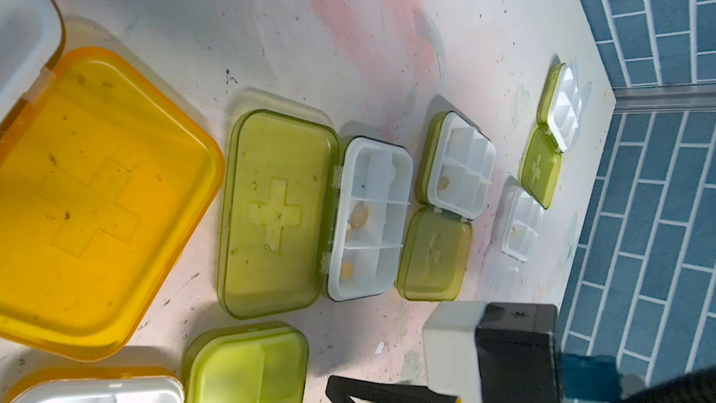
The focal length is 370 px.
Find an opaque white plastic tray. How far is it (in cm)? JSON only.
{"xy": [376, 168], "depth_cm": 22.9}
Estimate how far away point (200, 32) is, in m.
0.160
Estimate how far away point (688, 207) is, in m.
0.617
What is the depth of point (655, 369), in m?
0.611
